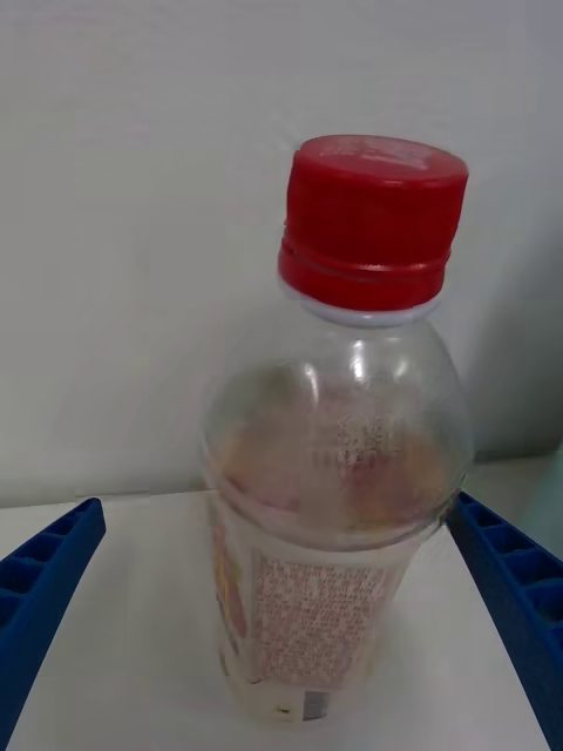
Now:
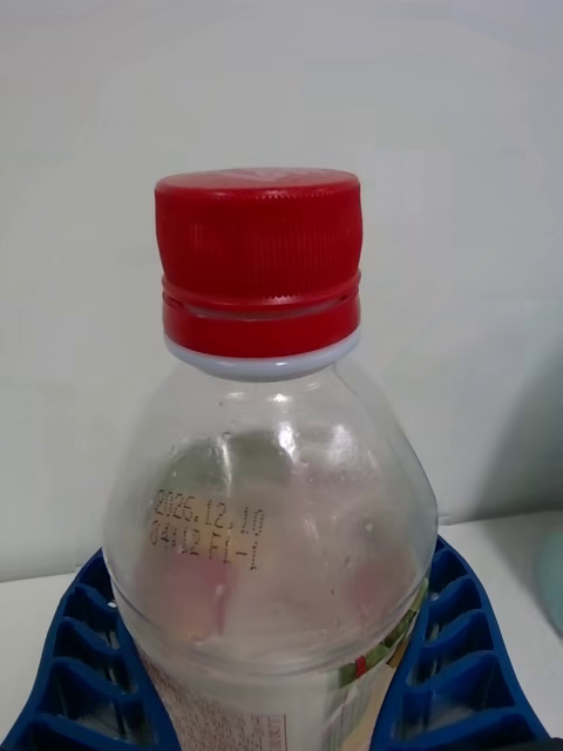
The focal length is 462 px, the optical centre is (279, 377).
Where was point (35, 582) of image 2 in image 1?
out of view
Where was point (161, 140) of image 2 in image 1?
out of view
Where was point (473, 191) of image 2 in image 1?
out of view
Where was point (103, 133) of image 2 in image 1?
out of view
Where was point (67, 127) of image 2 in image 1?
out of view
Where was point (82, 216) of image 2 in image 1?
out of view
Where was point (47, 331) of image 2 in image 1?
out of view
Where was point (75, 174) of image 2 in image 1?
out of view
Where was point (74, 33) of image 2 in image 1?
out of view
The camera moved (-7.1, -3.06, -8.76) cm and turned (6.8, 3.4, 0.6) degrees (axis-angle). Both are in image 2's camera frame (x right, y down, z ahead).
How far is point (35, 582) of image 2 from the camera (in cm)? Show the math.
In image 1: out of view, so can't triangulate
Estimated depth ≈ 32.0 cm
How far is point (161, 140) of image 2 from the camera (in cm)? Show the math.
In image 1: out of view, so can't triangulate
Estimated depth ≈ 19.4 cm
